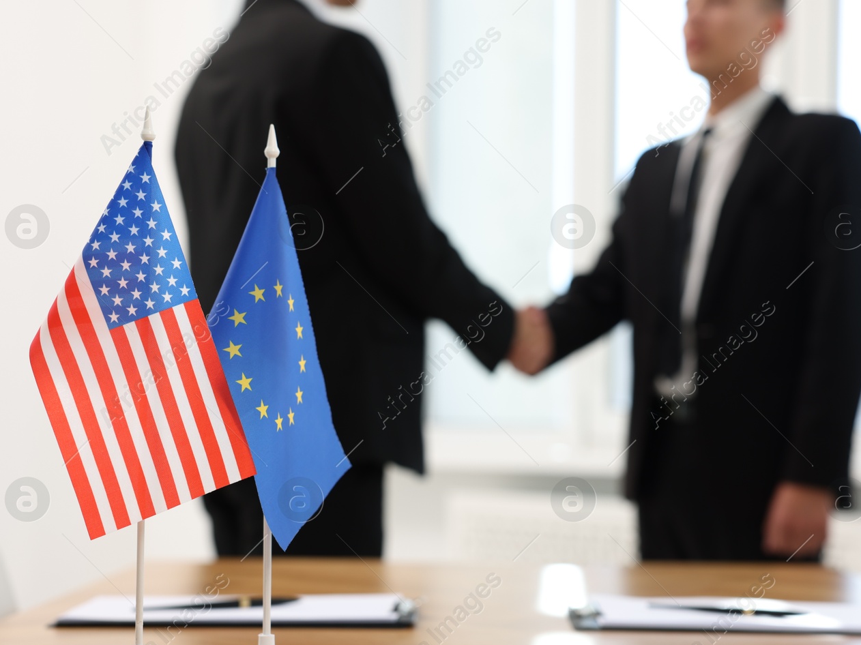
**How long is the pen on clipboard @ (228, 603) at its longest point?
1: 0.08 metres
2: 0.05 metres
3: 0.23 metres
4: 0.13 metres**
4

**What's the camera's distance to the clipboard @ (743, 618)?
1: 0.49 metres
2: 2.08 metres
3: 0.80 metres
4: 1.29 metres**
4

